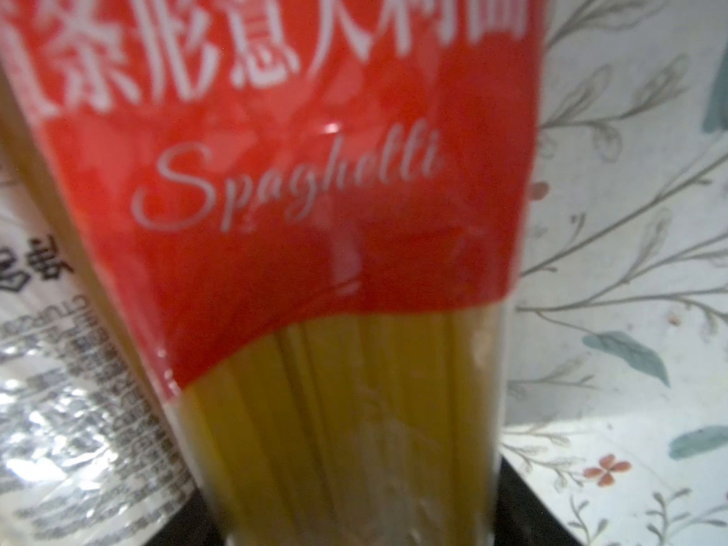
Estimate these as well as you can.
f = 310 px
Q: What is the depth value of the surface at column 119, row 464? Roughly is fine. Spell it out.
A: Seven centimetres
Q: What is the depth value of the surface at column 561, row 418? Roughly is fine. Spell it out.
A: Ten centimetres
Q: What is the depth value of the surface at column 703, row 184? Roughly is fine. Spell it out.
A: Seven centimetres
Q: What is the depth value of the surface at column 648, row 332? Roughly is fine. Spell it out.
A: Nine centimetres
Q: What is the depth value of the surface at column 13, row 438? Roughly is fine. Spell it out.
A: Six centimetres
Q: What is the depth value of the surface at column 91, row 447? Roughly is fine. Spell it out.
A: Seven centimetres
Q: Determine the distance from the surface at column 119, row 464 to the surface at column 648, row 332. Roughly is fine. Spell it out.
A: Fourteen centimetres
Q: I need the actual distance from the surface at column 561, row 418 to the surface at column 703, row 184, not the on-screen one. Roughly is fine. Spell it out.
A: Seven centimetres
